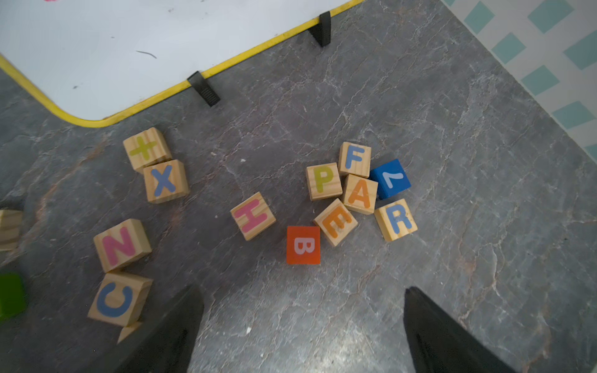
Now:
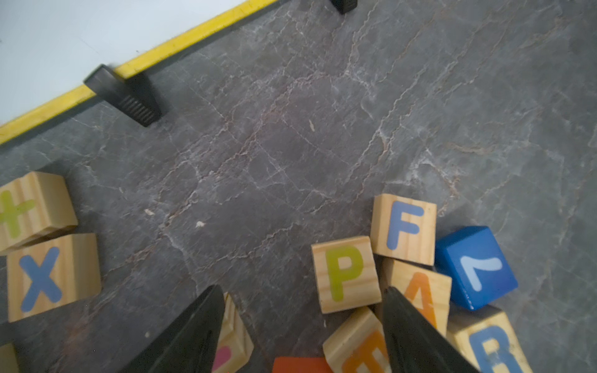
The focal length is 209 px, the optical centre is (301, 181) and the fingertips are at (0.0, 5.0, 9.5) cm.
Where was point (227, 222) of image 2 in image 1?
[258, 159]
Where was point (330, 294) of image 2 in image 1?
[316, 189]
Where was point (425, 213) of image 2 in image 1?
[365, 151]
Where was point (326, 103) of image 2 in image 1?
[313, 97]
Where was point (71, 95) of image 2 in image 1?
[178, 86]
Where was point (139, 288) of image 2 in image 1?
[210, 193]
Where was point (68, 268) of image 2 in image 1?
[177, 175]
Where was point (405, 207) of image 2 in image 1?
[355, 148]
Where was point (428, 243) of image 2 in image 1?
[366, 165]
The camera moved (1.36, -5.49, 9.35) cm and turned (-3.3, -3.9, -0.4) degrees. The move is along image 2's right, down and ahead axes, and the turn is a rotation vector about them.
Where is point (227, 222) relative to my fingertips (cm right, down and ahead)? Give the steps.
Match in image 1: (258, 159)
Lens distortion: small
Without the rotation = (258, 159) rotated by (3.3, 3.9, 0.4) degrees = (273, 147)
Parallax in y = 147 − 222 = -75 px
Pixels from centre = 147 − 181 = -34 px
Depth = (focal length × move down − pixels from centre × move ahead) ÷ parallax = (209 × (-5.49) − (-34) × 9.35) ÷ (-75) = (-1147.41 − (-317.9)) ÷ (-75) = -829.51 ÷ (-75) = 11.1 cm
Right of the camera = (x − centre x) × depth ÷ focal length = (227 − 301) × 11.1 ÷ 209 = -3.9 cm
Down from the camera = (y − centre y) × depth ÷ focal length = (222 − 181) × 11.1 ÷ 209 = 2.2 cm
From the fingertips = (right, down, depth) − fingertips = (-3.9, 2.2, 11.1) − (0.0, 5.0, 9.5) = (-3.9, -2.8, 1.6) cm
If I closed now, would that point be between the fingertips? no
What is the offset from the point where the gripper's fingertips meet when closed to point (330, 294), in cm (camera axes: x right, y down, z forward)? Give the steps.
Match in image 1: (316, 189)
Lens distortion: small
Without the rotation = (316, 189) rotated by (3.3, 3.9, 0.4) degrees = (330, 177)
Parallax in y = 177 − 294 = -117 px
Pixels from centre = 177 − 181 = -4 px
Depth = (focal length × move down − pixels from centre × move ahead) ÷ parallax = (209 × (-5.49) − (-4) × 9.35) ÷ (-117) = (-1147.41 − (-37.4)) ÷ (-117) = -1110.01 ÷ (-117) = 9.5 cm
Right of the camera ≈ 1.3 cm
Down from the camera ≈ 4.8 cm
From the fingertips = (right, down, depth) − fingertips = (1.3, 4.8, 9.5) − (0.0, 5.0, 9.5) = (1.3, -0.2, 0.0) cm
If I closed now, would that point be between the fingertips? yes
